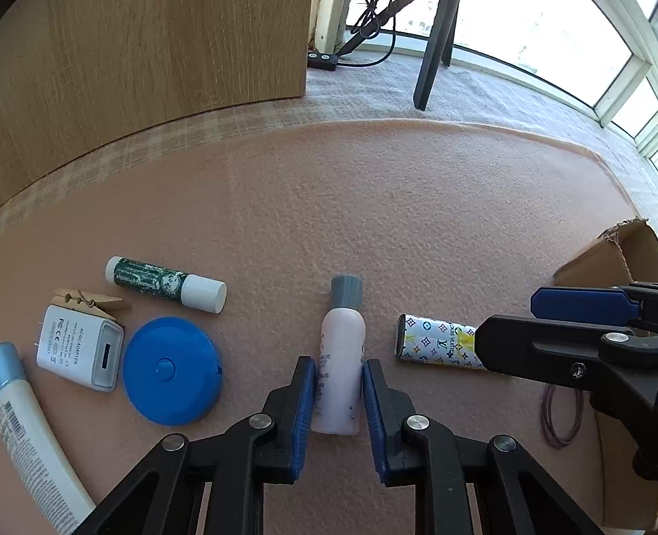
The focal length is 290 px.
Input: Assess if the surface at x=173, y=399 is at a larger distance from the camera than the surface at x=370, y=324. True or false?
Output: false
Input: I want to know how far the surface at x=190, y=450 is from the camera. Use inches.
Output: 2.4 in
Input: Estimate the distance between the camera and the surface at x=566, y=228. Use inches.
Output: 8.1 in
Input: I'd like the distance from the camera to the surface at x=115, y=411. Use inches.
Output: 4.0 in
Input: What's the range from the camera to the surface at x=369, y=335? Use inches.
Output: 5.5 in
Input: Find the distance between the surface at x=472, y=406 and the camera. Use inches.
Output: 5.0 in
